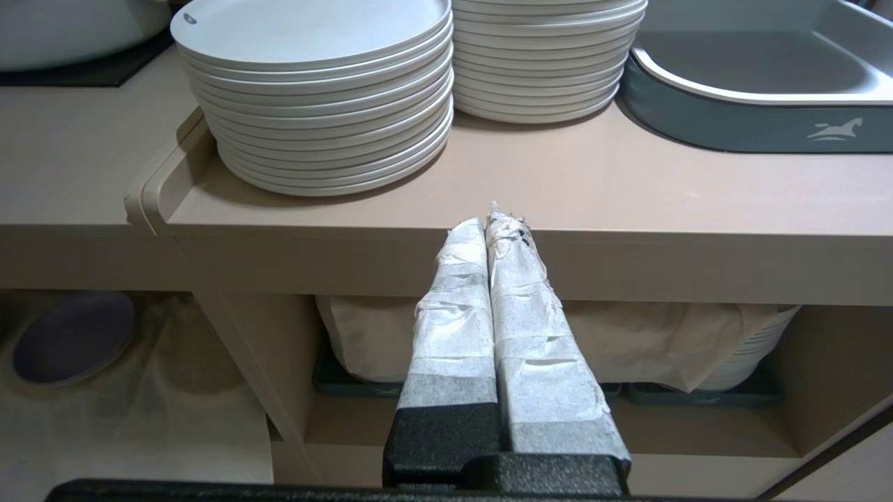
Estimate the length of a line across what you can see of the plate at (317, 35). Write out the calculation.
Actual size: about 19.7 cm
Edges: (173, 35), (432, 35)
Apparent size = 432 - 173 = 259 px
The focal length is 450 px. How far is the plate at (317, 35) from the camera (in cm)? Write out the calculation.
Depth = focal length * actual size / apparent size = 450 * 19.7 / 259 = 34.2 cm
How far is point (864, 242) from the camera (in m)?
0.366
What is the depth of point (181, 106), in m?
0.521
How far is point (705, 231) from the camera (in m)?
0.361
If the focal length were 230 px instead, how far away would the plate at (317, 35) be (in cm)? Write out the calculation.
Depth = focal length * actual size / apparent size = 230 * 19.7 / 259 = 17.5 cm
